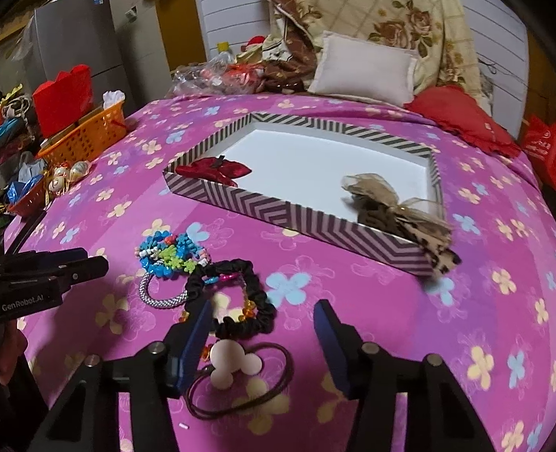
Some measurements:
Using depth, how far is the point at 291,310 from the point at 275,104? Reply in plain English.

The Euclidean distance from the point at 291,310 to the point at 275,104 measures 0.55 meters.

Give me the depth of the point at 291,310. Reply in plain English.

In this image, the depth of the point at 291,310 is roughly 0.17 meters.

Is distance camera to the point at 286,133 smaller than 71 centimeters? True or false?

true

